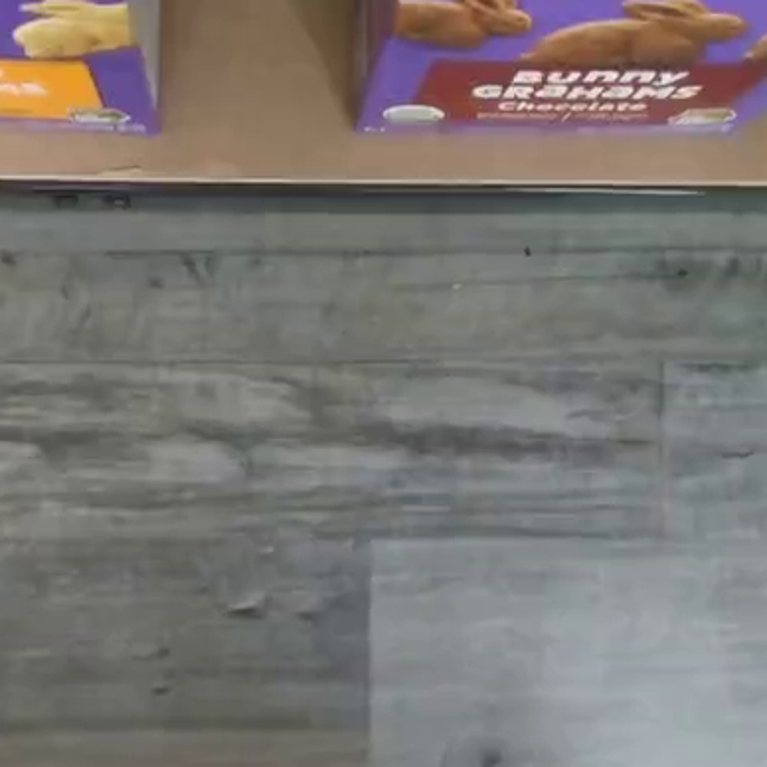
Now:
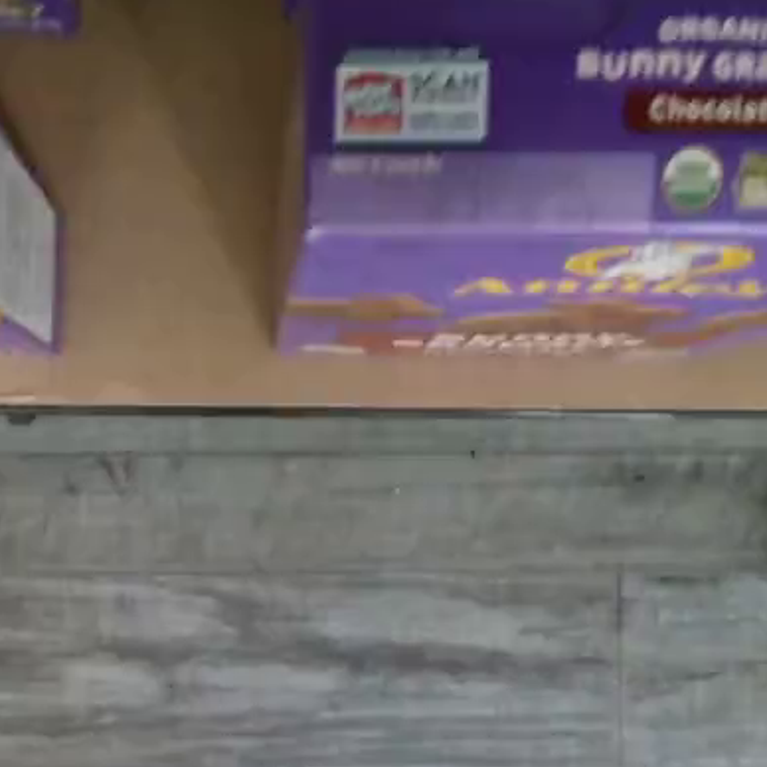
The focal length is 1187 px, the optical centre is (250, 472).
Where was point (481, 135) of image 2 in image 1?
out of view
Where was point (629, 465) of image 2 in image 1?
[671, 262]
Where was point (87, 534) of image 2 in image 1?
[171, 326]
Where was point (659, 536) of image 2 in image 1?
[698, 327]
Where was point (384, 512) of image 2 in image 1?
[444, 306]
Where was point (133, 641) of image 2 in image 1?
[213, 424]
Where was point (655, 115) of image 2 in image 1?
out of view
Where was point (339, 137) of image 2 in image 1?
out of view
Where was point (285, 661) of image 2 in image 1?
[352, 442]
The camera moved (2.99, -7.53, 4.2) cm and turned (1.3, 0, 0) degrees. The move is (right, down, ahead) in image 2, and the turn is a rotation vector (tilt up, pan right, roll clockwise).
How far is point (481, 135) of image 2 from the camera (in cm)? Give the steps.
Match in image 1: out of view, so can't triangulate
Depth by eye ≈ 19.8 cm
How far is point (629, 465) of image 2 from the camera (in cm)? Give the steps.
Match in image 1: (671, 262)
Lens distortion: small
Corrected for the turn = (671, 262) rotated by (-1.3, 0, 0) degrees = (669, 290)
Disparity in y = 290 − 465 = -175 px
Pixels from centre = 290 − 472 = -182 px
Depth = (focal length × move down − pixels from centre × move ahead) ÷ disparity = (1187 × (-7.53) − (-182) × 4.2) ÷ (-175) = (-8938.11 − (-764.4)) ÷ (-175) = -8173.71 ÷ (-175) = 46.7 cm
